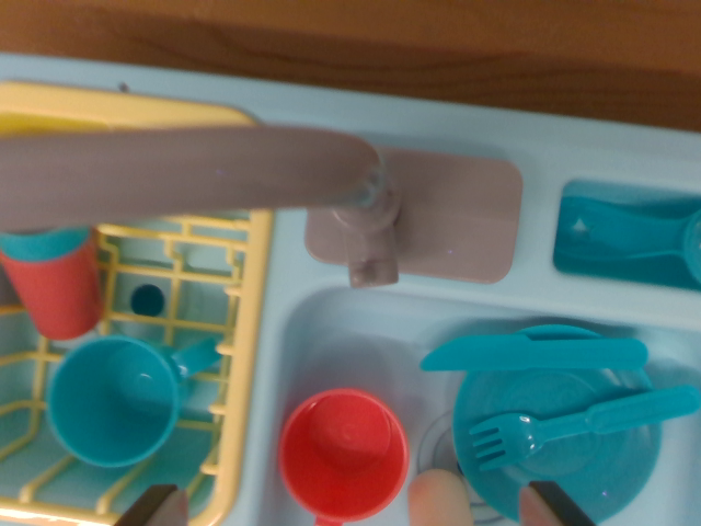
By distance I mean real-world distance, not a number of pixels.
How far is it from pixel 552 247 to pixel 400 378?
108mm

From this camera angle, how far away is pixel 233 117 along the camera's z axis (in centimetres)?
28.0

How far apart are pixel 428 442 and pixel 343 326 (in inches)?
2.94

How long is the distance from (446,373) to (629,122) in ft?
0.580

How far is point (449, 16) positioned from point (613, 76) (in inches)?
3.86

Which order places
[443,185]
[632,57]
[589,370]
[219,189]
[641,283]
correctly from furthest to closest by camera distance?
[632,57], [589,370], [641,283], [443,185], [219,189]

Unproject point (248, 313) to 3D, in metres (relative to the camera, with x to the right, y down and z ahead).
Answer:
(-0.044, 0.018, 0.277)

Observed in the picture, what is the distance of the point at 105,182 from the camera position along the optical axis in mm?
117

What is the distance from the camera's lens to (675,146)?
276 millimetres

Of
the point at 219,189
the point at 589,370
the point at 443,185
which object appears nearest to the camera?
the point at 219,189

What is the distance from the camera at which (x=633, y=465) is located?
324 mm

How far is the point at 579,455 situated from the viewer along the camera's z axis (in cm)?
32.9

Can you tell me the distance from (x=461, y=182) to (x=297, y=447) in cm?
14.8

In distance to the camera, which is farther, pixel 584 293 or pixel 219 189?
pixel 584 293

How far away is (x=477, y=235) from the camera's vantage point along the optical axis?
265 mm

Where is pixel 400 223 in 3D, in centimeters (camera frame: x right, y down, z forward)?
(1.8, -1.9, 26.4)

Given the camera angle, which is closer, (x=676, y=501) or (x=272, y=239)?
(x=272, y=239)

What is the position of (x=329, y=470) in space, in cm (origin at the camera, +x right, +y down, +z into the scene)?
(-1.3, 10.0, 33.5)

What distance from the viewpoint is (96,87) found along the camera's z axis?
29.0 cm

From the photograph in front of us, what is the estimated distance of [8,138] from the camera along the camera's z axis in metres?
0.115

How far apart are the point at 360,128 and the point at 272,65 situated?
0.130 m

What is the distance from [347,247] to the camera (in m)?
0.233

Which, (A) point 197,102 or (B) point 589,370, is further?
(B) point 589,370
